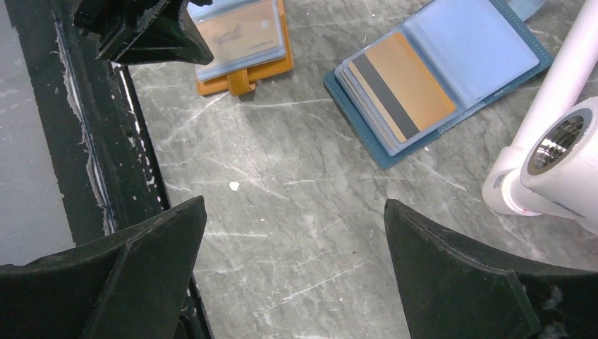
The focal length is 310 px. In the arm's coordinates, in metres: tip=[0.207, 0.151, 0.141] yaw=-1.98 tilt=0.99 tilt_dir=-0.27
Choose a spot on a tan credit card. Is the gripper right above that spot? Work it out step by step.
Tan credit card: pixel (414, 104)
Where the gripper would land: (331, 203)
Error right in the image ≈ 0.075 m
Error up in the image ≈ 0.084 m
Image right, in the arm's axes = (cos(yaw), sin(yaw)) = (cos(-1.98), sin(-1.98)) = (-0.398, -0.917)
Image up, in the arm's axes = (-sin(yaw), cos(yaw)) = (0.917, -0.398)
Move = error right · image right + error up · image up = 0.075 · (-0.398, -0.917) + 0.084 · (0.917, -0.398) = (0.047, -0.102) m
Target = tip + move = (0.207, 0.151) + (0.047, -0.102) = (0.254, 0.049) m
Distance to move = √(0.047² + (-0.102)²) = 0.112 m
Lined up (within 0.02 m)? 0.112 ≥ 0.02, so no
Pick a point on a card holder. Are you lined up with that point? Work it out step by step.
Card holder: pixel (474, 65)
Where the gripper would land: (331, 203)
Error right in the image ≈ 0.124 m
Error up in the image ≈ 0.114 m
Image right, in the arm's axes = (cos(yaw), sin(yaw)) = (cos(-1.98), sin(-1.98)) = (-0.398, -0.917)
Image up, in the arm's axes = (-sin(yaw), cos(yaw)) = (0.917, -0.398)
Move = error right · image right + error up · image up = 0.124 · (-0.398, -0.917) + 0.114 · (0.917, -0.398) = (0.055, -0.159) m
Target = tip + move = (0.207, 0.151) + (0.055, -0.159) = (0.262, -0.008) m
Distance to move = √(0.055² + (-0.159)²) = 0.168 m
Lined up (within 0.02 m)? 0.168 ≥ 0.02, so no
